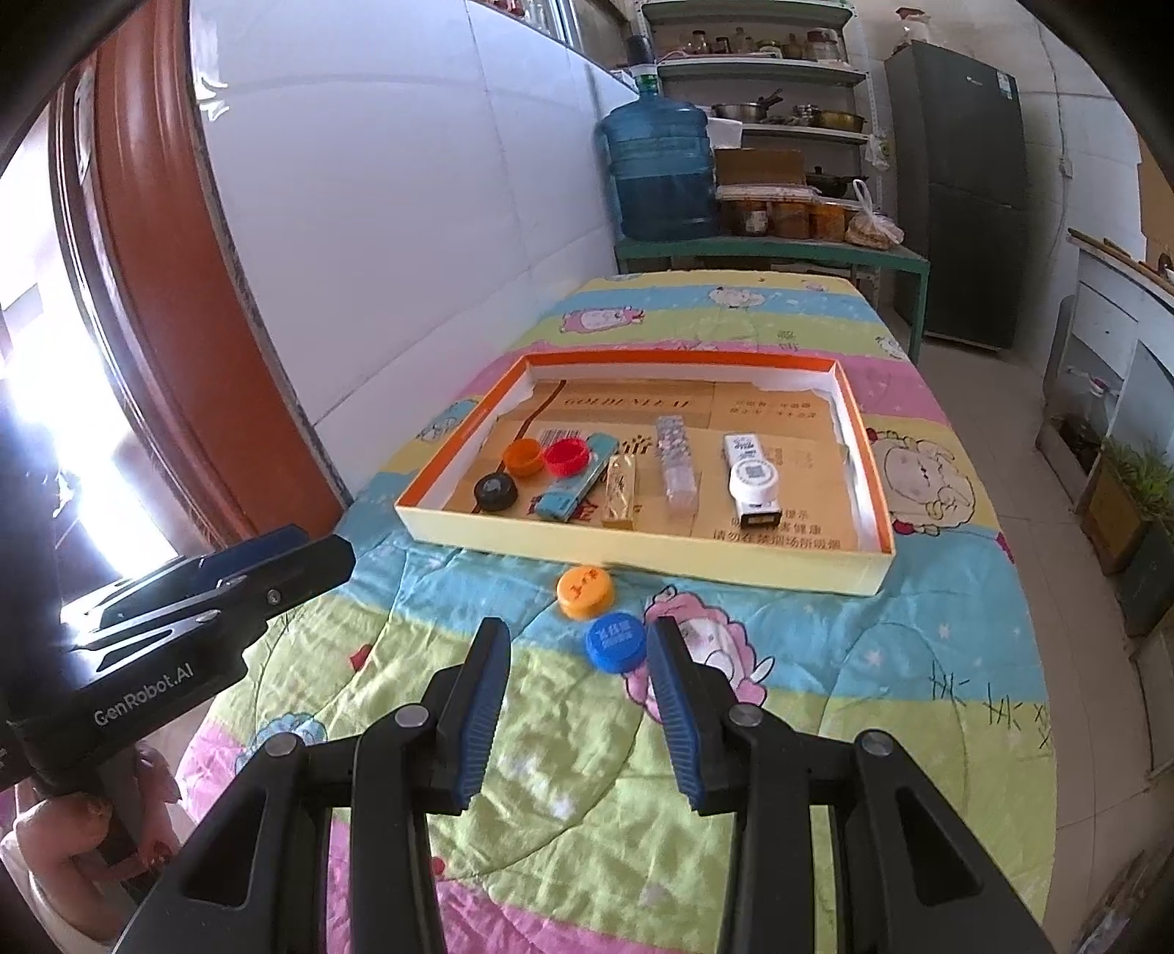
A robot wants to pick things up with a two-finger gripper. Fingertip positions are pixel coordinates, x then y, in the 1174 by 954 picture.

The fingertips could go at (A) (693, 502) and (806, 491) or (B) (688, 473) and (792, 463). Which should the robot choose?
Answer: A

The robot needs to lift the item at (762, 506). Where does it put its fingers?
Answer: [[715, 506], [791, 500]]

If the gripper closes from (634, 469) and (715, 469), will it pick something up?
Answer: Yes

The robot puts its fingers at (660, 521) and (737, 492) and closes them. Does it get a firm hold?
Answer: No

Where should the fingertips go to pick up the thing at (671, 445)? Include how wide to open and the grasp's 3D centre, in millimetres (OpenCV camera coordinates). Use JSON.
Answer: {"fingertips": [[646, 476], [705, 470]], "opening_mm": 41, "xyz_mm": [63, -27, 299]}

